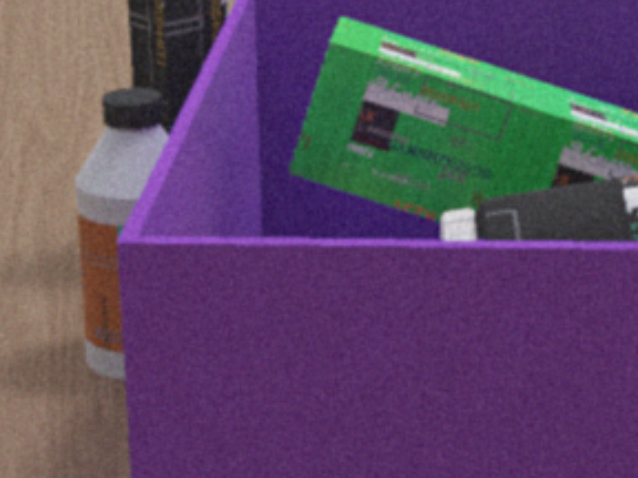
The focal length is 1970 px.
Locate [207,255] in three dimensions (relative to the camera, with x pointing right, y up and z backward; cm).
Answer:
(-4.2, -0.6, -74.8)

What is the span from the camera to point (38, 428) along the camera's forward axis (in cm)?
98.1

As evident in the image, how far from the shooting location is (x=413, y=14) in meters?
1.11

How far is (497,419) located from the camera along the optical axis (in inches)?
30.04

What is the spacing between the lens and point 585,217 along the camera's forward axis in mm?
826

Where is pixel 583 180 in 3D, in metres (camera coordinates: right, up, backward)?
(0.127, 0.028, -0.938)

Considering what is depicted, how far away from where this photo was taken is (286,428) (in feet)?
2.53

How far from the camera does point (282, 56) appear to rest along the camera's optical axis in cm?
112.7

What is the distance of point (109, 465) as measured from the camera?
3.093 ft

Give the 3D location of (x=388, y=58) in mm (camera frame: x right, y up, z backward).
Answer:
(33, 86, -933)

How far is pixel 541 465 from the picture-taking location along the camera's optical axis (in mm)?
769

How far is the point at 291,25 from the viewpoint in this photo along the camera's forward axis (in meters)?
1.12
